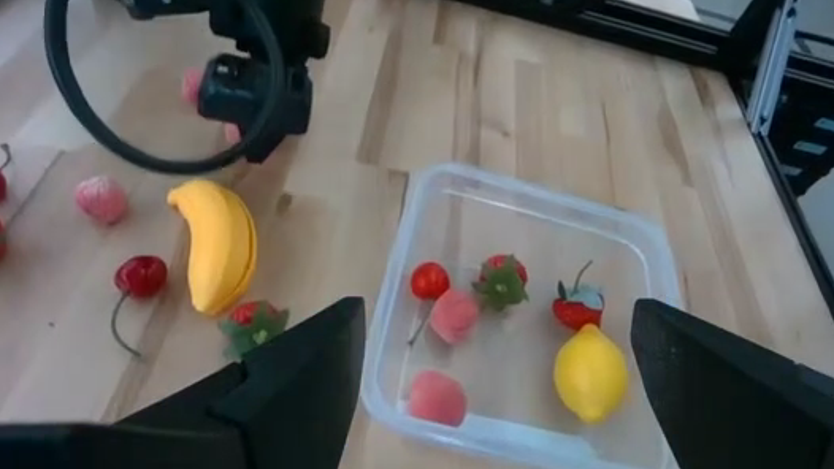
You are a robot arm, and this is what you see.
L/R offset to the strawberry at x=579, y=306 from the tips? Use meters. Just the number. Count right as positive.

+0.069

Find the distance between the lemon and the camera. Use meters. Just the number.

0.291

Is the lemon located at the right of the gripper, in this picture? Reply YES or NO.

YES.

For alignment with the banana at x=213, y=208, would you move the gripper left or right?

left

Along the gripper frame's vertical axis, how far is the lemon from where the gripper points? Use meters. Just the number. Count down as positive.

+0.121

how far till the fingertips are even with the banana at x=213, y=208
Use meters. Just the number.

0.197

